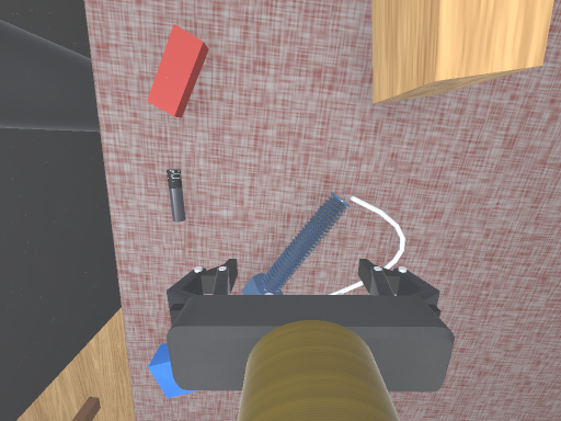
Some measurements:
Input: What depth does the camera see the block located at (178, 71) at, in m? Number only.
Output: 0.161
Input: the spot at (215, 220) vs the spot at (405, 420), which is further away
Output: spot at (405, 420)
Input: Depth estimate for the bolt located at (298, 249), please. [m] Number only.
Output: 0.194
Input: Checking: how far is the block located at (178, 71) from the bolt located at (298, 249), in m? Number only.
Output: 0.159
